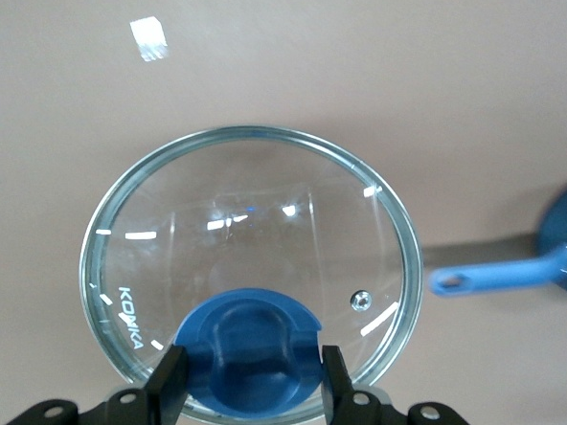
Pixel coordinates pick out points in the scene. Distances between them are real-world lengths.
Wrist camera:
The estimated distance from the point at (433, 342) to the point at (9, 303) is 21.0 inches.
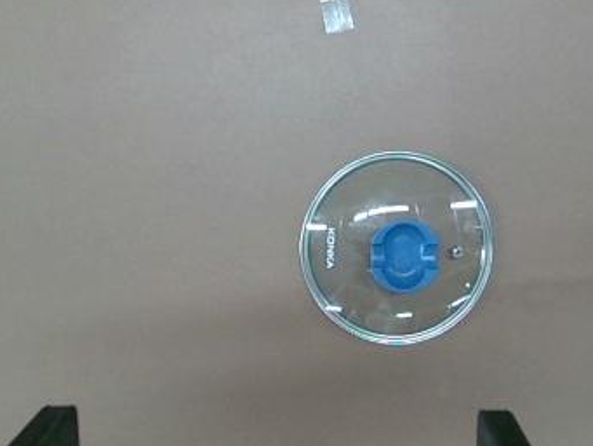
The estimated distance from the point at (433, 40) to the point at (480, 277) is 8.5 inches.
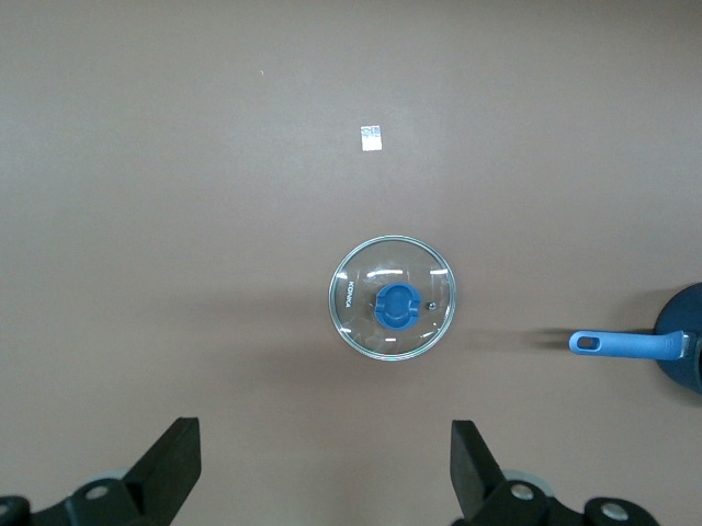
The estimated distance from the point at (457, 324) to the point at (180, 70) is 19.3 inches.
